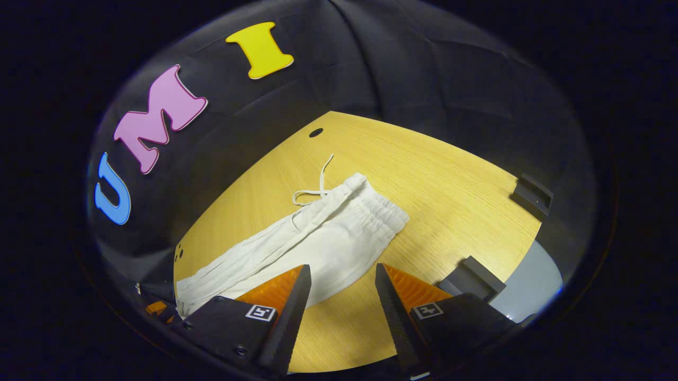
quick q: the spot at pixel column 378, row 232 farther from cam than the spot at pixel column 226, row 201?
no
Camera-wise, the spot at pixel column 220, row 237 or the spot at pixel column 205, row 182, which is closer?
the spot at pixel column 220, row 237
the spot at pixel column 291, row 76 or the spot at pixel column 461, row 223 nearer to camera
the spot at pixel column 461, row 223
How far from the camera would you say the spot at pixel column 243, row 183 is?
approx. 0.537 m
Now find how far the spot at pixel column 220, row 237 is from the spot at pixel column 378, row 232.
approx. 0.463 m
